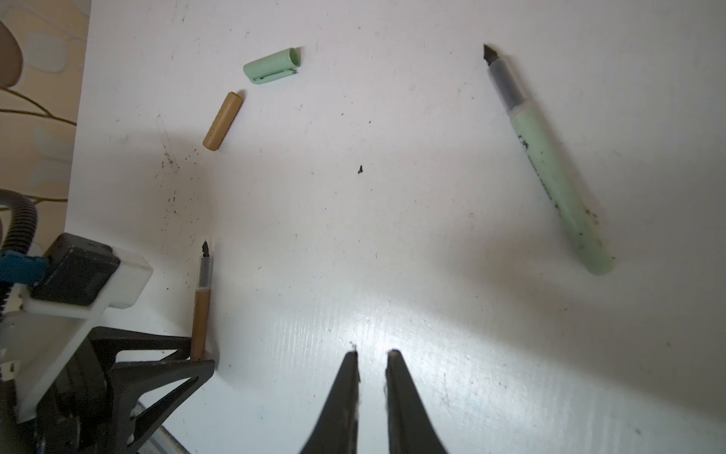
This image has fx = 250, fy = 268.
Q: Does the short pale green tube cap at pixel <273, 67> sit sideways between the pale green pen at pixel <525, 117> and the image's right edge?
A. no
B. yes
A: A
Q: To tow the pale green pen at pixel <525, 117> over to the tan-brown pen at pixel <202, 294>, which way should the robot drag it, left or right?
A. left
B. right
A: A
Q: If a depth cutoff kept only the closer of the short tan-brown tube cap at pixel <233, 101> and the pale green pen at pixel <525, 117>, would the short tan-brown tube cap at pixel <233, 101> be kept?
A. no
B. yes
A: A
